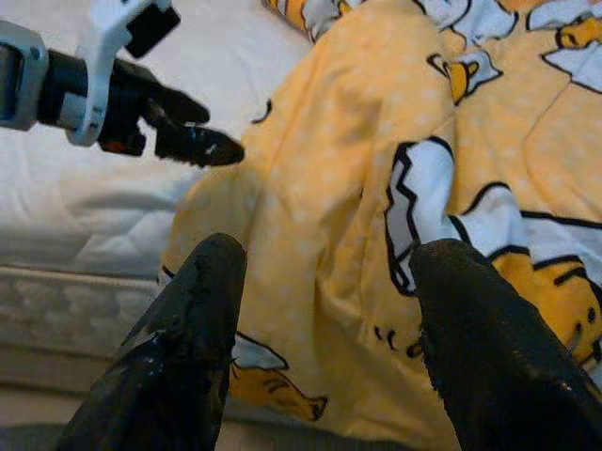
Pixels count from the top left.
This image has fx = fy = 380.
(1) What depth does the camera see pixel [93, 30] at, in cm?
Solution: 23 cm
